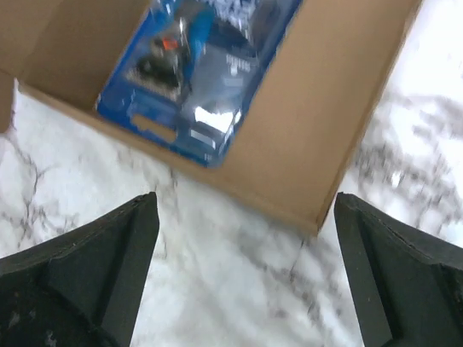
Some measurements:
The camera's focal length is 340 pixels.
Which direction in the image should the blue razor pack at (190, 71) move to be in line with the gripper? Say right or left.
right

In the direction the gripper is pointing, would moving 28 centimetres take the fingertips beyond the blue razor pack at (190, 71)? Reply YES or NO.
YES

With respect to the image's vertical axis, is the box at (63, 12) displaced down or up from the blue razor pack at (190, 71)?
up

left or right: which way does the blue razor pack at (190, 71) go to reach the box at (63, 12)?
left

